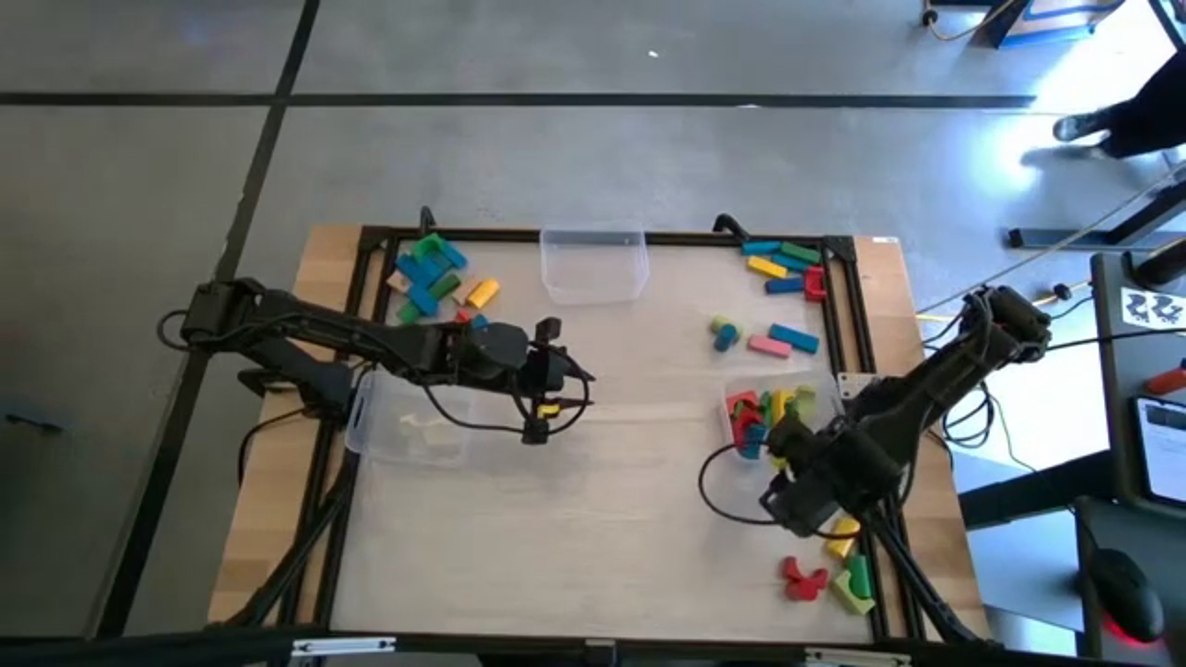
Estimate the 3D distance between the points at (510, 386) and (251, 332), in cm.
31.5
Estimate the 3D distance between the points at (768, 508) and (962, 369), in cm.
30.4
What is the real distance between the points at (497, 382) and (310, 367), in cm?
29.5
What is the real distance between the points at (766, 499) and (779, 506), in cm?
9.2
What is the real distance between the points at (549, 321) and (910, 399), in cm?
46.7
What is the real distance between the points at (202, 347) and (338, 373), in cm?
23.0
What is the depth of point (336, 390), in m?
0.902
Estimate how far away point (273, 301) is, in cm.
67.9
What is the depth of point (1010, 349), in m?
0.641
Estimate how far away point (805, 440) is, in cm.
80.4
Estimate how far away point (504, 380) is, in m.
0.799
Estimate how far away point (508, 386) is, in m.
0.796
